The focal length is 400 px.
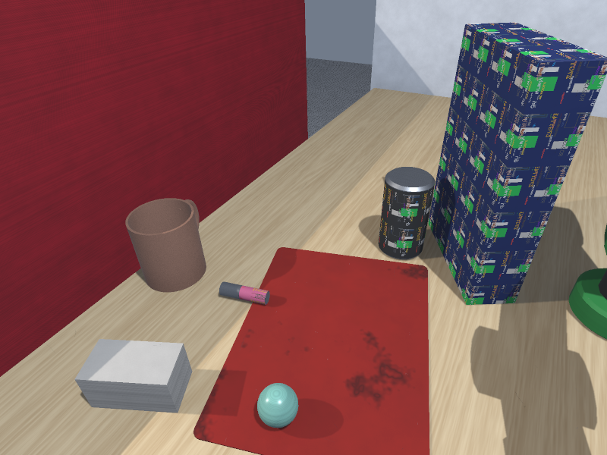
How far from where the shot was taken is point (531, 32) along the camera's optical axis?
43.7 centimetres

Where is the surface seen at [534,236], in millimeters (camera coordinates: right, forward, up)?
(259, 450, -10)

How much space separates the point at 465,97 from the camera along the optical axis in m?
0.494

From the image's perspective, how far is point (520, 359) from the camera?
17.61 inches

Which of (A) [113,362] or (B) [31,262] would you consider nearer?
(A) [113,362]

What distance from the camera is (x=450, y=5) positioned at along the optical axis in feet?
3.415

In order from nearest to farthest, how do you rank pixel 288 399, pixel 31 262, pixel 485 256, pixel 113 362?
pixel 288 399 < pixel 113 362 < pixel 485 256 < pixel 31 262

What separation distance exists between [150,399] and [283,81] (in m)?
1.064

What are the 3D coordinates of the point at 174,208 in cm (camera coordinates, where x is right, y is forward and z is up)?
(-18.2, 56.7, 2.7)

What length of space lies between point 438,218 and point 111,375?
0.475 m

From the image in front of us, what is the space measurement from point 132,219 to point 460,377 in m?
0.444

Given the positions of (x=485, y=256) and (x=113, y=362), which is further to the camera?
(x=485, y=256)

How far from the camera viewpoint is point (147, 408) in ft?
1.336

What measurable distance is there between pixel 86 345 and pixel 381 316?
0.359 m

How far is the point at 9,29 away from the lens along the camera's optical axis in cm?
58.2

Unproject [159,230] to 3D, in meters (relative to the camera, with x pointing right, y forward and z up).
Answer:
(-0.208, 0.582, -0.004)

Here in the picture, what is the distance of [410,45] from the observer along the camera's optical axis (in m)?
1.138

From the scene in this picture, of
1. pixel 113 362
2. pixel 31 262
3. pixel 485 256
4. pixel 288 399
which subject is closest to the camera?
pixel 288 399

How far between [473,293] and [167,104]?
722 mm

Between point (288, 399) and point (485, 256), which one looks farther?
point (485, 256)

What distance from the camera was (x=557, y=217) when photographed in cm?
66.5

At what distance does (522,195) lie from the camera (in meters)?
0.418

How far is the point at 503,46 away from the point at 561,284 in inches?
12.89
